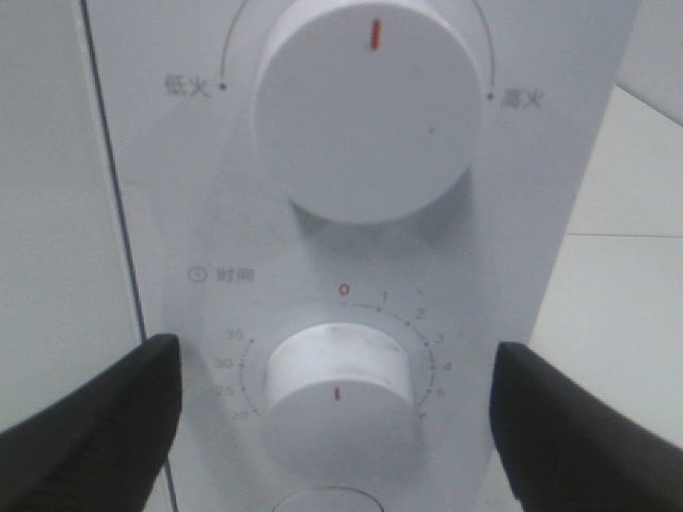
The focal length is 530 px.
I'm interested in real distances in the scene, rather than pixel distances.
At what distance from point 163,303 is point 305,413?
1.56 inches

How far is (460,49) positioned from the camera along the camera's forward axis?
79mm

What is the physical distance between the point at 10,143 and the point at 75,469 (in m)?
0.062

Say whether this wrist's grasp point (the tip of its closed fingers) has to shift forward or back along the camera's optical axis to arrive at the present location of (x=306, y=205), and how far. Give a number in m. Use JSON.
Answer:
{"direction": "back", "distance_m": 0.030}

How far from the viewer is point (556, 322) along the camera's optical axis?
32.4 centimetres

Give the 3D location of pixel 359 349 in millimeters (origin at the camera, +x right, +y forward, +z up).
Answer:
(4, 119, -25)

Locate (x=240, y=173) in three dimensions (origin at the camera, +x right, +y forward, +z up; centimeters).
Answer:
(-2.0, 10.4, 1.2)

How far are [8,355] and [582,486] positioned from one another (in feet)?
0.403

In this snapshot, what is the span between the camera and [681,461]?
0.253 ft

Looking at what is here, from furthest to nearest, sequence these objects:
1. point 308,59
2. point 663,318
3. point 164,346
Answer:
point 663,318 > point 164,346 > point 308,59

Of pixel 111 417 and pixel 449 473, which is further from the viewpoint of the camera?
pixel 449 473

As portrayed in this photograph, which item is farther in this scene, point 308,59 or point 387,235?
point 387,235

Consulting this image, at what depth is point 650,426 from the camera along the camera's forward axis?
26.4 centimetres

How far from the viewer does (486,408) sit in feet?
0.466

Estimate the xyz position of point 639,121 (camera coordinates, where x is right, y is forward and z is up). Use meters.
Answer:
(0.355, 0.643, 0.138)

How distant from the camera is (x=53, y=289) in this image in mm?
116

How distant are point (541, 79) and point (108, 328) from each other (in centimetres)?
10.5

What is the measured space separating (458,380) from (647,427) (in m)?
0.183

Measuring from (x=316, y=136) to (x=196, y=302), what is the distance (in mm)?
54

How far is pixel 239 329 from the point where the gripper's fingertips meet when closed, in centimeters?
2.6

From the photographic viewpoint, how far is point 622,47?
9.6 cm

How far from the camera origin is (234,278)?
0.116 metres

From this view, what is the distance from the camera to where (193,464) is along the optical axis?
0.480 feet

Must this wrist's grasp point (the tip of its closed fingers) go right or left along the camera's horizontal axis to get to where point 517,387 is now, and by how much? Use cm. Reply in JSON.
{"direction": "right", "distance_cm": 3.5}

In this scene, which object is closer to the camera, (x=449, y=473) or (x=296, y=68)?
(x=296, y=68)

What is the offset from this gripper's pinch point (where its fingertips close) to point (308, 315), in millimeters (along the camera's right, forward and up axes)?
(-8, 2, 13)

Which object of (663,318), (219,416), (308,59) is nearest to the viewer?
(308,59)
